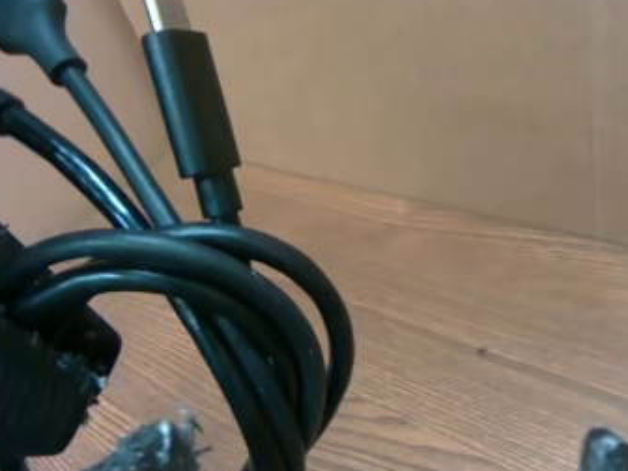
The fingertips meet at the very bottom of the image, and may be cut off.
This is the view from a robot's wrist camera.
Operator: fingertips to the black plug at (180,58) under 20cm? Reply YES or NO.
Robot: YES
